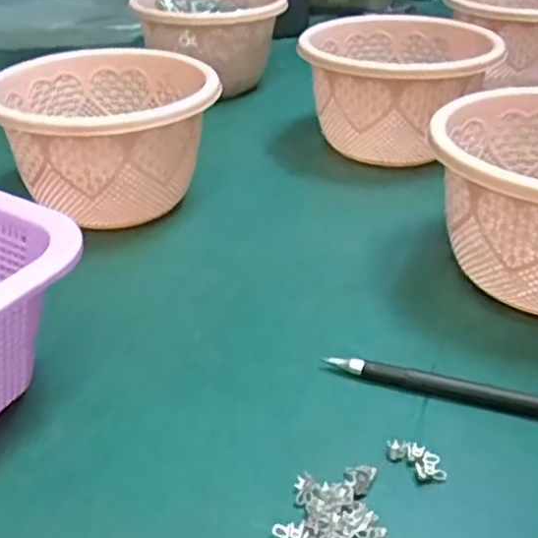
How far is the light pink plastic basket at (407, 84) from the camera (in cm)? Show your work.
Edges: (297, 53), (505, 53)
Real size ~ 16.1 cm
Size in the image = 505 - 297 = 208 px
Focal length ~ 700 px
Depth = focal length * real size / size in the image = 700 * 16.1 / 208 = 54.2 cm
